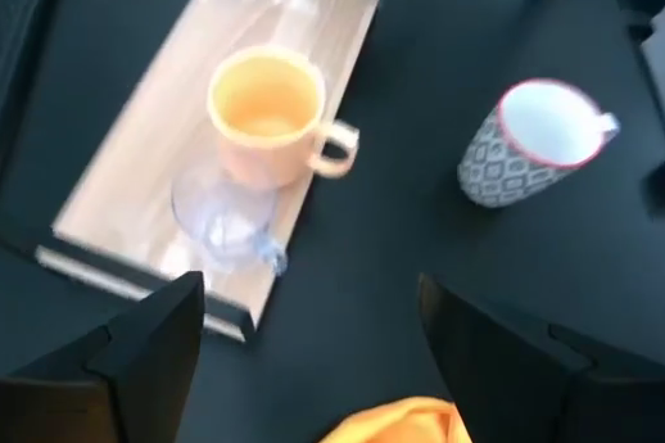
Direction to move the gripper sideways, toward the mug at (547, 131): right.
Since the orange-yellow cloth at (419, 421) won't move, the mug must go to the left in the image to meet it.
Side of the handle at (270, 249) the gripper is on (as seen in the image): right
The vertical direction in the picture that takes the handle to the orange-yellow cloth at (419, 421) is down.
